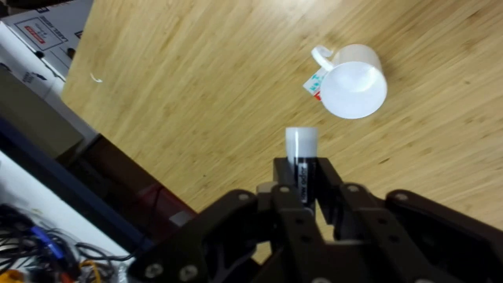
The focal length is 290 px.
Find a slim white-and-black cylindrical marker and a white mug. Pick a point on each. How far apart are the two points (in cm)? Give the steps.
Slim white-and-black cylindrical marker: at (301, 136), depth ≈ 15.8 cm
White mug: at (353, 89), depth ≈ 33.6 cm
Gap in the image plane ≈ 11.0 cm
Depth gap = 33.6 - 15.8 = 17.8 cm
Distance = √(gap in the image plane² + depth gap²) = √(11.0² + 17.8²) = 20.9 cm
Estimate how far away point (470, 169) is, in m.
0.44
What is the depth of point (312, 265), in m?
0.07
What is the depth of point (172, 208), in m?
1.01
